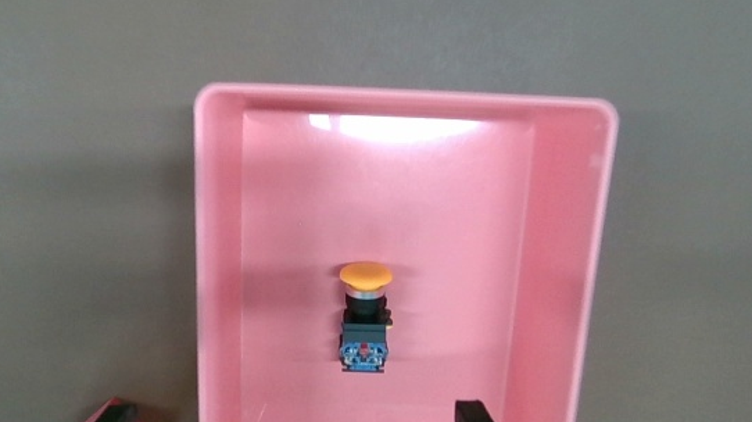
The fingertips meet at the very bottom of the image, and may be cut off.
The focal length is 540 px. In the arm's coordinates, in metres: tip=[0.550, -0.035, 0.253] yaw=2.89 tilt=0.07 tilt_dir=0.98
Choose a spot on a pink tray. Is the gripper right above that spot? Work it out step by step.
Pink tray: pixel (469, 192)
Spot straight below the gripper: (322, 233)
Offset right in the picture ≈ 0.113 m
Offset up in the picture ≈ 0.031 m
Picture right, in the arm's axes = (cos(yaw), sin(yaw)) = (cos(2.89), sin(2.89)) = (-0.969, 0.249)
Picture up, in the arm's axes = (-sin(yaw), cos(yaw)) = (-0.249, -0.969)
Move = offset right · picture right + offset up · picture up = 0.113 · (-0.969, 0.249) + 0.031 · (-0.249, -0.969) = (-0.117, -0.002) m
Target = tip + move = (0.550, -0.035) + (-0.117, -0.002) = (0.433, -0.037) m
Length of the move = √((-0.117)² + (-0.002)²) = 0.117 m
Lined up (within 0.02 m)? 0.117 ≥ 0.02, so no
